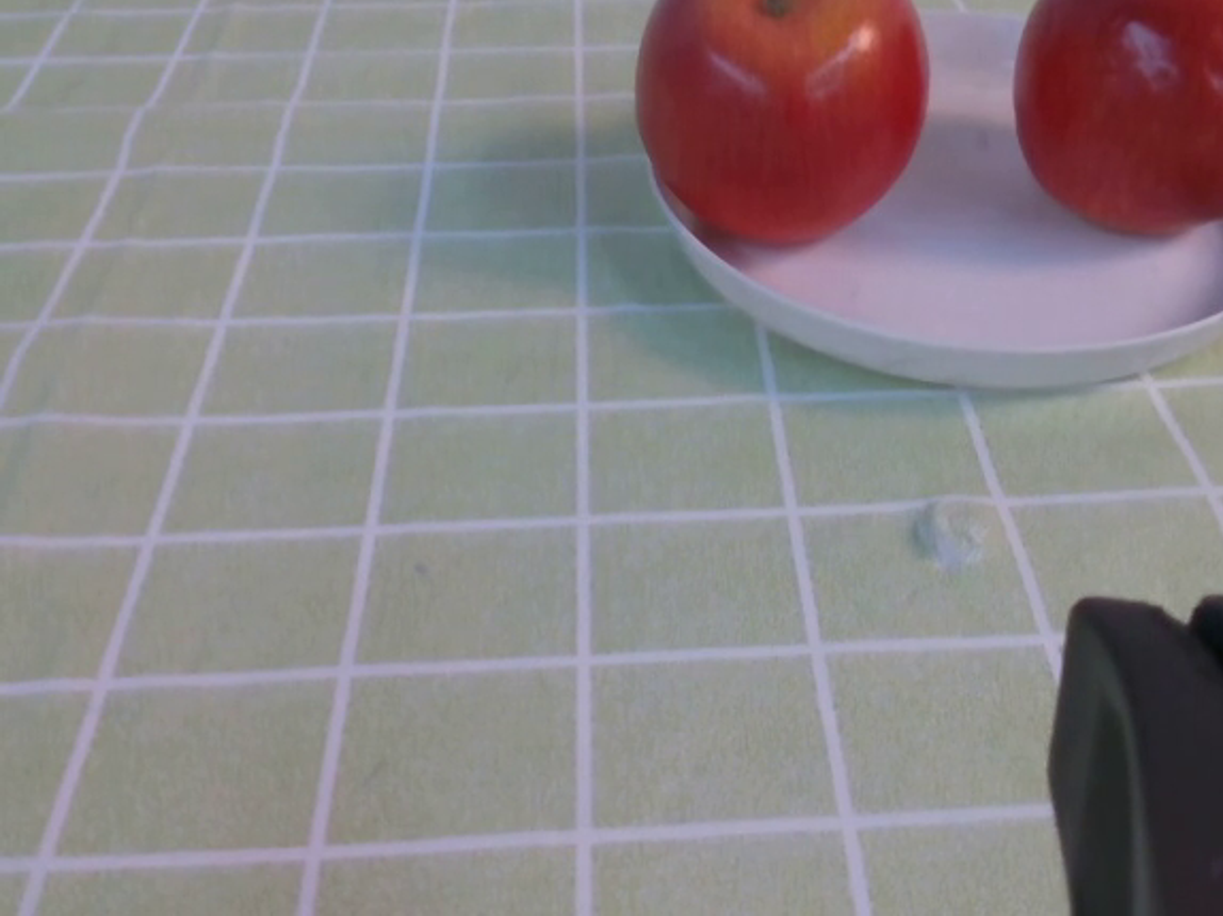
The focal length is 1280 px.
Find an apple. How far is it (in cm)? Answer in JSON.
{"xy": [783, 54], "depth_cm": 31.7}
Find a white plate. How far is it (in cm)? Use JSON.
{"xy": [968, 282], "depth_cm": 35.7}
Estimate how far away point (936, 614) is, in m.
0.27
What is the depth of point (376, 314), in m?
0.35
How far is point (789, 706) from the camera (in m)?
0.26
